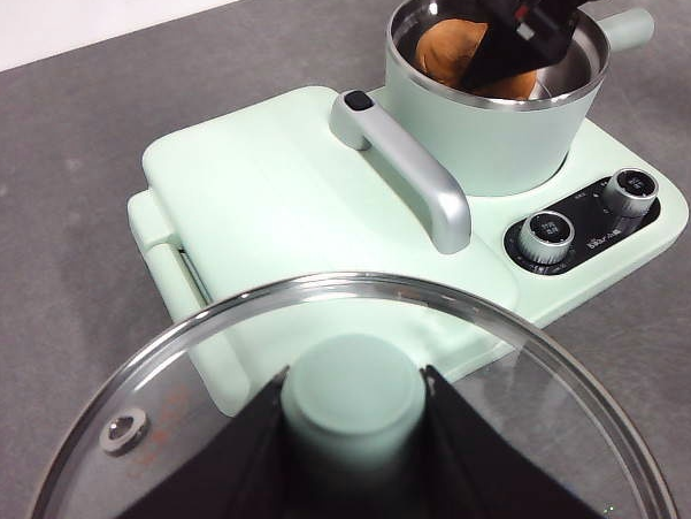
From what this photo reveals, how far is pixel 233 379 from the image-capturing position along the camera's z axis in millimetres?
168

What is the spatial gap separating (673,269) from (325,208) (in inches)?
11.44

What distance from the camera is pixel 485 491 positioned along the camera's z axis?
0.238ft

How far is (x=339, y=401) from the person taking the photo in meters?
0.100

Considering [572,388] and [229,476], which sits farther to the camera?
[572,388]

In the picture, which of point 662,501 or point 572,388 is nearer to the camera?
point 662,501

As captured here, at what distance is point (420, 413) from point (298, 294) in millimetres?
94

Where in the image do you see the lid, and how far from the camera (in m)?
(530,401), 0.166 m

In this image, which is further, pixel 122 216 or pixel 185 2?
pixel 185 2

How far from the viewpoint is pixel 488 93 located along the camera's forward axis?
378 mm

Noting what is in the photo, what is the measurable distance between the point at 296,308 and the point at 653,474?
116mm

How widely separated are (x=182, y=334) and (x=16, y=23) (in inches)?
22.74

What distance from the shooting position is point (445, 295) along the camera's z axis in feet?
0.609

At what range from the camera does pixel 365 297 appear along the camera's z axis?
187 millimetres

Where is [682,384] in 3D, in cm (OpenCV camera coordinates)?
(23.5, 8.8, 36.1)

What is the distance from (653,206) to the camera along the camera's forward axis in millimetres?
384

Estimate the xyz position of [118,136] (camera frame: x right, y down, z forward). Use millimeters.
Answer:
(-226, -123, 529)

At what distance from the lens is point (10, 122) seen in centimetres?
54.3
